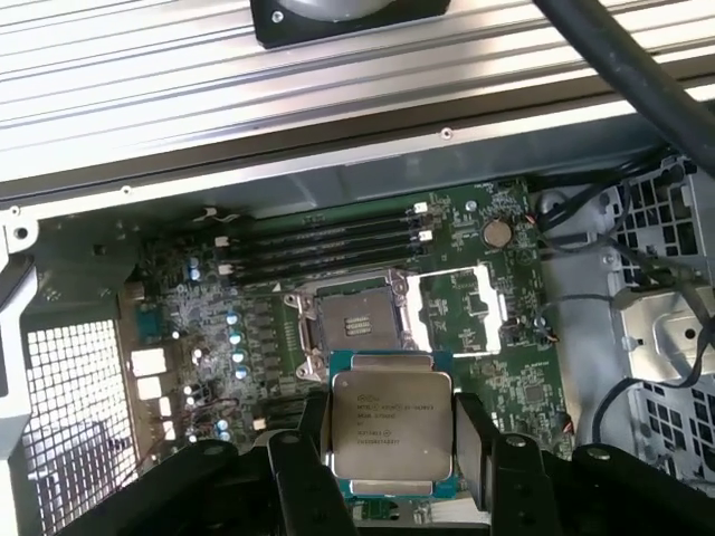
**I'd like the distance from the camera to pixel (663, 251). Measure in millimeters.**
283 mm

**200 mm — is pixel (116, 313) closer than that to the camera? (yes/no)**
no

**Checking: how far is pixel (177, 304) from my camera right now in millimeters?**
337 mm

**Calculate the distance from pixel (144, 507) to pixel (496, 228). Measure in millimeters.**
290 mm

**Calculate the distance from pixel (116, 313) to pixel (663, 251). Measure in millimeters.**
368 mm

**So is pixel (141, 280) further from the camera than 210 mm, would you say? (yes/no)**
yes

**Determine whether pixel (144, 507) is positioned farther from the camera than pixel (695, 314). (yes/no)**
no

